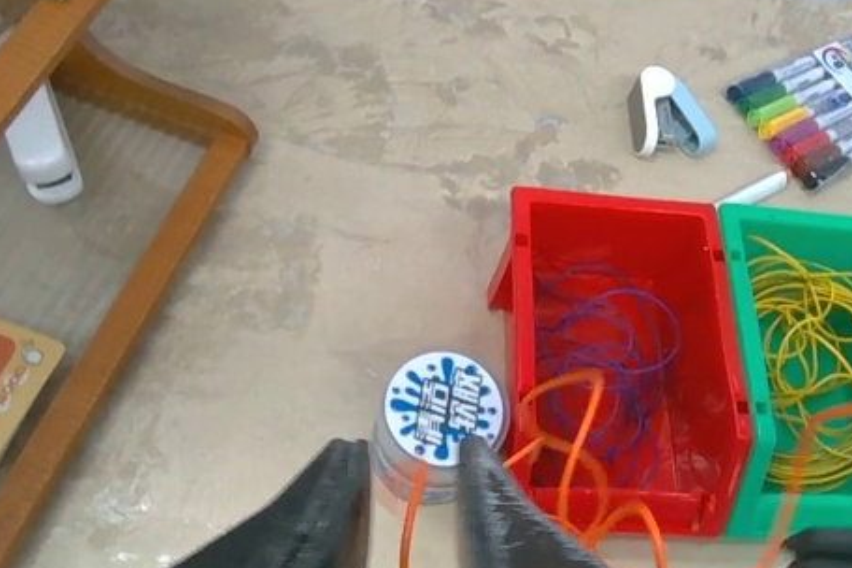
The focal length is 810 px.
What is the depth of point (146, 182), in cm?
49.5
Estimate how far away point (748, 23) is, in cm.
63.9
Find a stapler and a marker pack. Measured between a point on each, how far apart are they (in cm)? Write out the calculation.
Stapler: at (671, 124), depth ≈ 55.8 cm
Marker pack: at (830, 111), depth ≈ 59.5 cm
Difference in the image plane ≈ 13.1 cm
Depth difference = 59.5 - 55.8 = 3.7 cm
Total distance = sqrt(difference in the image plane^2 + depth difference^2) = sqrt(13.1^2 + 3.7^2) = 13.6 cm
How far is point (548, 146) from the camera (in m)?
0.556
